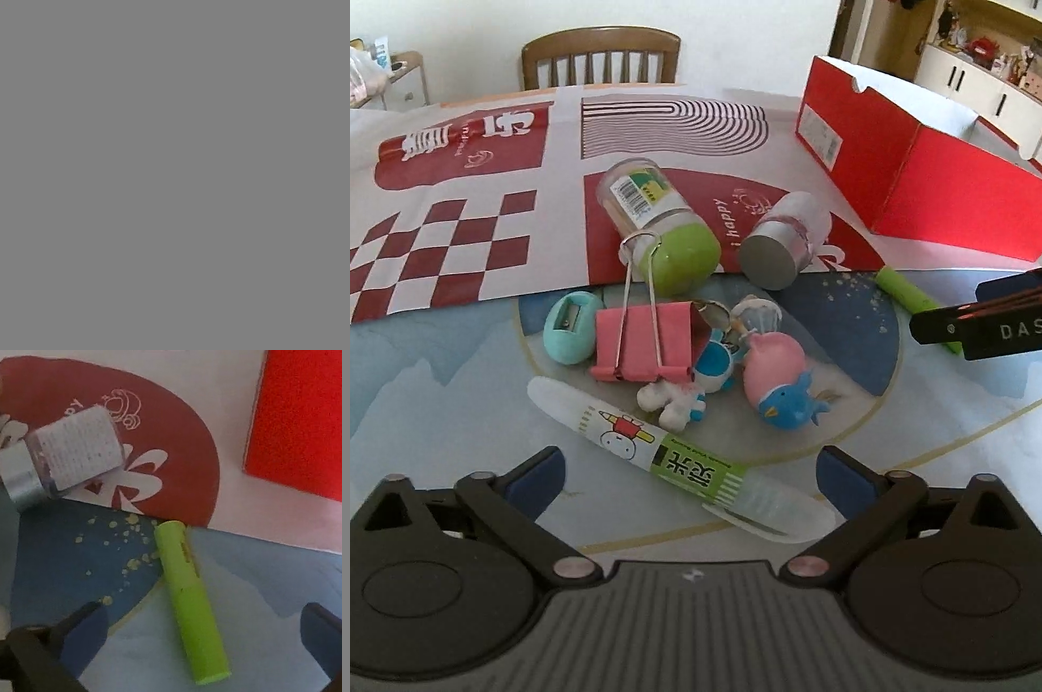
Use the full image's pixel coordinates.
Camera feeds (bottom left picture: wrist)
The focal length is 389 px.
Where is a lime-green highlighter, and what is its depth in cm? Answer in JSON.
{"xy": [194, 605], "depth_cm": 17.0}
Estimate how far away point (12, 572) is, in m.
0.189
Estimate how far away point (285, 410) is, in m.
0.187
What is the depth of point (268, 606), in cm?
18.9
